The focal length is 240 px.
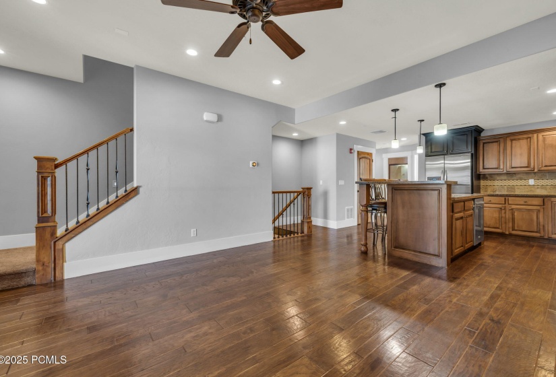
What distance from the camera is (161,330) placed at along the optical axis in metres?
1.89

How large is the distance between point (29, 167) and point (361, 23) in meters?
5.11

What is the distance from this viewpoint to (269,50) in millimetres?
3078

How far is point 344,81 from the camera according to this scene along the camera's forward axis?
160 inches

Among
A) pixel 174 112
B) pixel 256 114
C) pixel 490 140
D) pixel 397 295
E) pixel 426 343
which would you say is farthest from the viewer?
pixel 490 140

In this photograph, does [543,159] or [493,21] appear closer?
[493,21]

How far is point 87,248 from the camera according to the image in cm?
317

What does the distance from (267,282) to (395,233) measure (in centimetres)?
221

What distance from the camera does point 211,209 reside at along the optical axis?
13.8 ft

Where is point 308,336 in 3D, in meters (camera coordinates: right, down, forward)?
(0.23, 1.10, 1.80)

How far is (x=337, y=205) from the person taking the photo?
21.6ft

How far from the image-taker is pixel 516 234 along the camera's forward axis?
5.13 meters

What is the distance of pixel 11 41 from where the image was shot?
116 inches

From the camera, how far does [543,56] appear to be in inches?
105

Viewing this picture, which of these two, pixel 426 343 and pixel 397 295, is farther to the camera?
pixel 397 295

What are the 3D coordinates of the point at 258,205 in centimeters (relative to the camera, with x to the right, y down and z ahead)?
(-39, 34, 480)

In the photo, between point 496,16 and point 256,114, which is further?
point 256,114

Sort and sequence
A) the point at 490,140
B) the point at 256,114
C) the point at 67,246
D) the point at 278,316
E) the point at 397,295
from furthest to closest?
the point at 490,140 → the point at 256,114 → the point at 67,246 → the point at 397,295 → the point at 278,316

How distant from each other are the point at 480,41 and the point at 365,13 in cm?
161

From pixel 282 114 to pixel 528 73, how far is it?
12.3 feet

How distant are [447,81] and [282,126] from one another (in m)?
3.39

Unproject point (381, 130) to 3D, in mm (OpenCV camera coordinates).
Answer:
(2668, -1499, 6219)

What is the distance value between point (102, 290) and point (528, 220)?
7.44 metres
